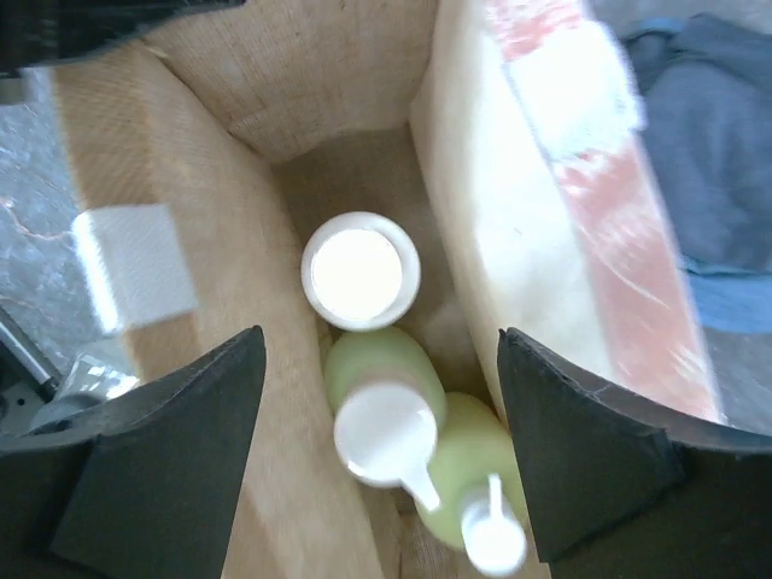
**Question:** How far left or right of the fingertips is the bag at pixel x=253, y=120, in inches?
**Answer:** 2.9in left

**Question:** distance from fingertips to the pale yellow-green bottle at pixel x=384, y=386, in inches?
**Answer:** 2.9in

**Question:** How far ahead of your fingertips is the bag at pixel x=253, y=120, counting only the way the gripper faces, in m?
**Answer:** 0.164m

